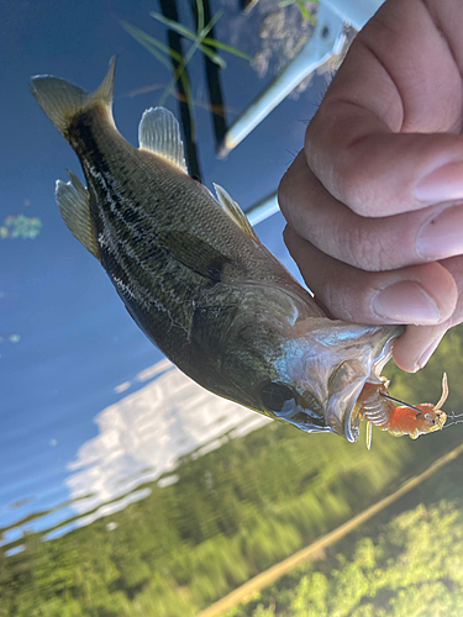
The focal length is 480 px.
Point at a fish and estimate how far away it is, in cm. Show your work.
Position in the image: (209, 273)
Edges: (31, 84), (357, 439)
Apparent size = sqrt((357 - 31)^2 + (439 - 84)^2) = 482 px
Actual size ≈ 16.6 cm
Depth = focal length * actual size / apparent size = 480 * 16.6 / 482 = 16.5 cm
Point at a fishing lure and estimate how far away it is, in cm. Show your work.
Position in the image: (403, 414)
Edges: (359, 412), (458, 416)
Apparent size = sqrt((458 - 359)^2 + (416 - 412)^2) = 99 px
Actual size ≈ 3.0 cm
Depth = focal length * actual size / apparent size = 480 * 3.0 / 99 = 14.5 cm
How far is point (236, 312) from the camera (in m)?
0.151
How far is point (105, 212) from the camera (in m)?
0.198
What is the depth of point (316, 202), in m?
0.139
